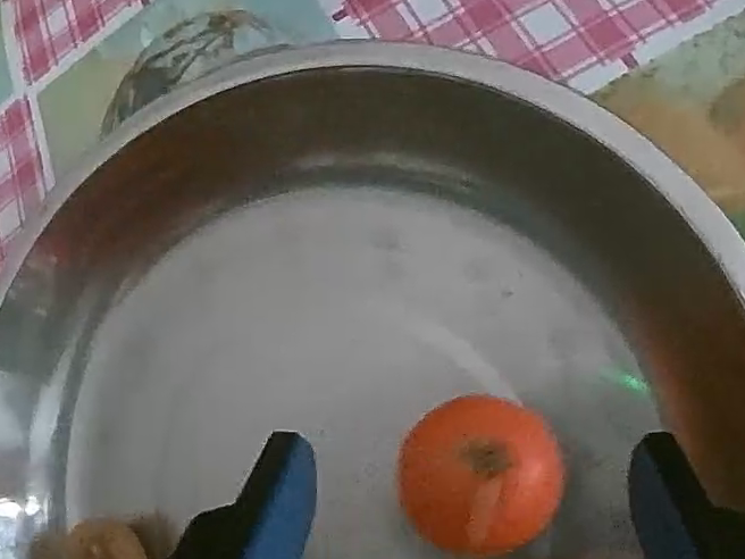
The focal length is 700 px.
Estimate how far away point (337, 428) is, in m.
0.183
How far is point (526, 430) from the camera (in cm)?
15.2
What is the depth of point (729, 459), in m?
0.149
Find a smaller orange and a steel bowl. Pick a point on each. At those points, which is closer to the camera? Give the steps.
Smaller orange: at (479, 470), depth: about 14.4 cm
Steel bowl: at (334, 240), depth: about 19.3 cm
Depths: 14.4 < 19.3
Closer to the camera: smaller orange
